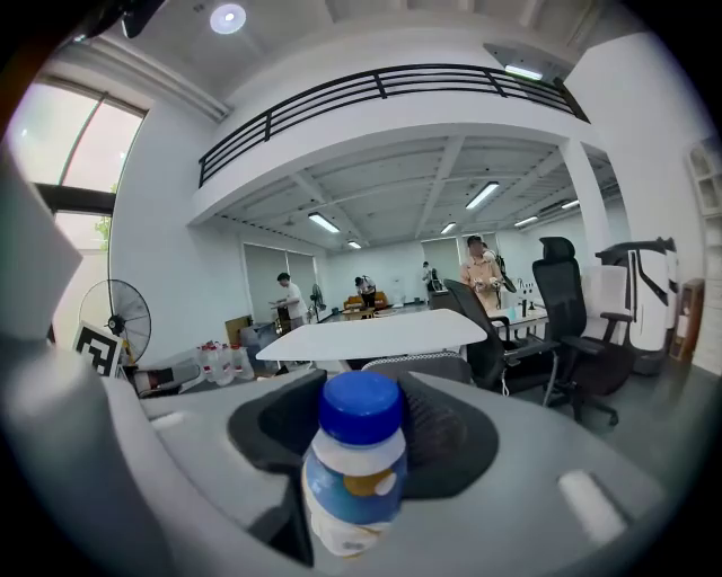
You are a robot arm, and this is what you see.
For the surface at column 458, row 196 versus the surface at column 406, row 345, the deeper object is the surface at column 458, row 196.
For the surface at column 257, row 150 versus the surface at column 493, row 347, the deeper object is the surface at column 257, row 150.
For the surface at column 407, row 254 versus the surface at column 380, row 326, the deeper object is the surface at column 407, row 254.
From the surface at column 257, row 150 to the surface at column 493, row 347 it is 2834 mm.
